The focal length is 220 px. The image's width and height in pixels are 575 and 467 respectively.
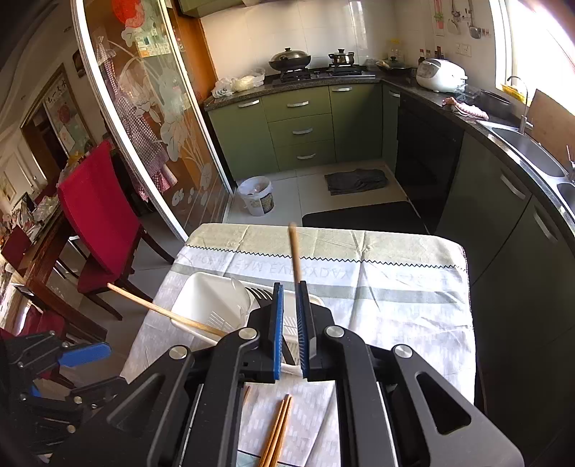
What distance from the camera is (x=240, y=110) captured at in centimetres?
136.0

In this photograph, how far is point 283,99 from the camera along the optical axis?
1313mm

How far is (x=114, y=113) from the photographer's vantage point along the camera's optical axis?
1.708 ft

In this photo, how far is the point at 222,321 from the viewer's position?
0.747ft

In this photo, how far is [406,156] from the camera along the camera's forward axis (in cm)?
120.2

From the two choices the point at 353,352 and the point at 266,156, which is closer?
the point at 353,352

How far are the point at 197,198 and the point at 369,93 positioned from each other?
1.366 meters

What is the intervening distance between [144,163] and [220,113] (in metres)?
0.841

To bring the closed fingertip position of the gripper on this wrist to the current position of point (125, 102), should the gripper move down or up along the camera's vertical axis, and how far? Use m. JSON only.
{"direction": "up", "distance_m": 0.582}

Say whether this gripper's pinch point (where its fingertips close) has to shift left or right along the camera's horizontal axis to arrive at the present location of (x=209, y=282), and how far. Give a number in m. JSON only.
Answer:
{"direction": "left", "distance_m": 0.082}

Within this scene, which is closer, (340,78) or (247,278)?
(247,278)

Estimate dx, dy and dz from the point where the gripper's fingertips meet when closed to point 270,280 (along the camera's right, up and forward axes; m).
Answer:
(-0.029, -0.040, 0.256)

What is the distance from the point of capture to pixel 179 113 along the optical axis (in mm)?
1040

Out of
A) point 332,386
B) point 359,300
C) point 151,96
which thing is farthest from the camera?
point 151,96

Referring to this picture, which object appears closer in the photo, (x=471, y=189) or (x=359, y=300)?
(x=359, y=300)

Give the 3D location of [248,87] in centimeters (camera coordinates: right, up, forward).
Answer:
(-28.5, 114.5, 140.3)

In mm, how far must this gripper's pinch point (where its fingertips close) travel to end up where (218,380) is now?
78

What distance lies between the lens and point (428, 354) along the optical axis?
0.240 meters

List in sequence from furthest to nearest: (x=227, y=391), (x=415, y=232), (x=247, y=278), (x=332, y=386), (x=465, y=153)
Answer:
1. (x=415, y=232)
2. (x=465, y=153)
3. (x=247, y=278)
4. (x=332, y=386)
5. (x=227, y=391)

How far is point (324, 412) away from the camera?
22.5cm

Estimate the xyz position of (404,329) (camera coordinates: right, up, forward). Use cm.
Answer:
(17.7, -13.8, 27.6)

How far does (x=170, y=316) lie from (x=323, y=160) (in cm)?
173.4

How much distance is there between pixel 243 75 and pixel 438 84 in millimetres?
1524

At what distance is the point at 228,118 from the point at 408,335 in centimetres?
162.0

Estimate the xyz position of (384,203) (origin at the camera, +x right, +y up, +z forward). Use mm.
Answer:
(688, 233, 1429)

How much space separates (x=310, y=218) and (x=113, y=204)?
1.221 meters

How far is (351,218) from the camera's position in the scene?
1.408 metres
